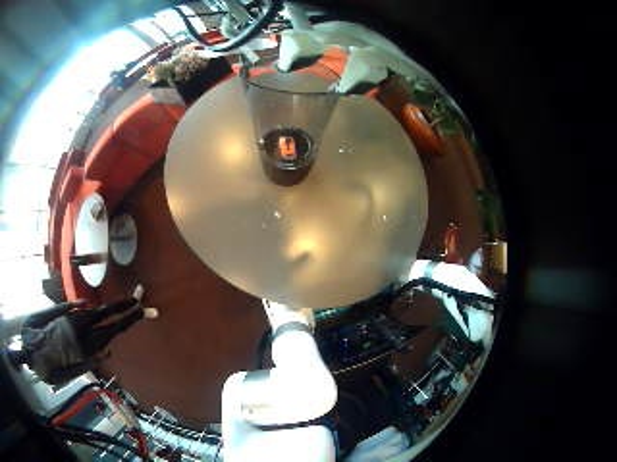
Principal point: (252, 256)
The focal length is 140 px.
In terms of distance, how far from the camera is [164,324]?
1.346 m

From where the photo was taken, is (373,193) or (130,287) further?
(130,287)

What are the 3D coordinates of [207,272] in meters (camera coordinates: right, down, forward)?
(-0.376, 0.138, 1.224)

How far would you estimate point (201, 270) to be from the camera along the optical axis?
1.231 m

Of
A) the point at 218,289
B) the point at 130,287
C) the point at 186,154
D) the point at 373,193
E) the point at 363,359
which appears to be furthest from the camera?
the point at 130,287

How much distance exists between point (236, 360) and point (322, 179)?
160.4 cm

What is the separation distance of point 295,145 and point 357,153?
0.920ft

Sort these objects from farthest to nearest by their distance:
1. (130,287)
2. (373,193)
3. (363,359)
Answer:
(130,287)
(373,193)
(363,359)

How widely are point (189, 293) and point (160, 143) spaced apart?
4.788 ft

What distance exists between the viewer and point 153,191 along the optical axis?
4.137 feet

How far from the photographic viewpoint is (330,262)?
328mm

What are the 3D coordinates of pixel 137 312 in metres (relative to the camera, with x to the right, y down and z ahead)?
(-1.099, 0.552, 1.128)

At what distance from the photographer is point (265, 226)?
345 mm

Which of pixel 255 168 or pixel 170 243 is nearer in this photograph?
pixel 255 168

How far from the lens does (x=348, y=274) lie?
0.323 m

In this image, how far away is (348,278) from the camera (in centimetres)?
32.4

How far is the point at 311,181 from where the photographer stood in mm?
317

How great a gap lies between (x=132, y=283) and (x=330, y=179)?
6.531 feet

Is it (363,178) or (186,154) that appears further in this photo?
(186,154)

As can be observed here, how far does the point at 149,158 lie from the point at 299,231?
1635 millimetres

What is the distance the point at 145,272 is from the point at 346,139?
1.815 m

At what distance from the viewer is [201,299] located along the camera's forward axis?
1.252 m

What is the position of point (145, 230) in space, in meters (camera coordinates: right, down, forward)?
(-1.103, -0.281, 1.301)
